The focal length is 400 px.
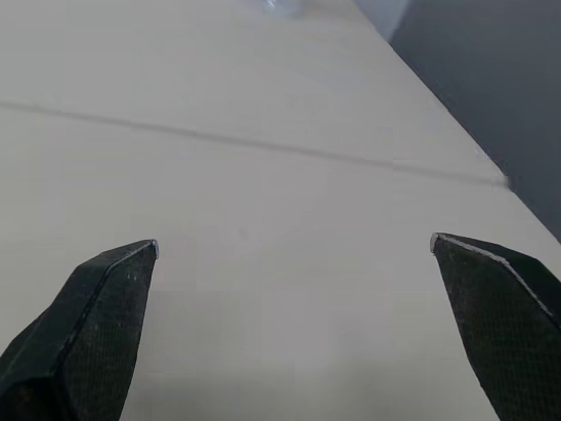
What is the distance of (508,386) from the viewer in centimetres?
7.4

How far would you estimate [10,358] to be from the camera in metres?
0.06

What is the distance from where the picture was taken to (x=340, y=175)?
225mm

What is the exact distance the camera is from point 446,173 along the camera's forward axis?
0.873 feet

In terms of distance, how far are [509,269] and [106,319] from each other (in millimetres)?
74

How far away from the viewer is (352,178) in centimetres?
22.6

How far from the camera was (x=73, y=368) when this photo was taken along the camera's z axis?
59 millimetres

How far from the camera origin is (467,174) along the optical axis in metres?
0.27

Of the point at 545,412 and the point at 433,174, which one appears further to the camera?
the point at 433,174

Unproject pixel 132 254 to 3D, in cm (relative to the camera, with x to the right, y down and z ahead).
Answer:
(-3.2, 1.0, 8.5)

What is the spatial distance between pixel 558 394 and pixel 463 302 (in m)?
0.03

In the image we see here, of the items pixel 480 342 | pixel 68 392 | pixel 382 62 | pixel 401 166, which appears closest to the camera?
pixel 68 392

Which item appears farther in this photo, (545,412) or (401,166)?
(401,166)

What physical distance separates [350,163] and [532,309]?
0.17 meters

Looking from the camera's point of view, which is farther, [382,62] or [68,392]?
[382,62]

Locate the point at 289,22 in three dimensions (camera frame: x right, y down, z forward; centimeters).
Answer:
(0.8, -18.6, 39.3)

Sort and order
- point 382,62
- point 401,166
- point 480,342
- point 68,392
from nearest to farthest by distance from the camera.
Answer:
point 68,392, point 480,342, point 401,166, point 382,62

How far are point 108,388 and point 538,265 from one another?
0.08m

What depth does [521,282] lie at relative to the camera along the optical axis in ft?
0.23

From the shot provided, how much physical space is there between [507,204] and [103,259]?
0.25 metres

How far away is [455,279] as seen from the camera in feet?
0.31

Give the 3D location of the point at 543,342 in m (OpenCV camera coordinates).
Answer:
(0.042, 0.021, 0.066)
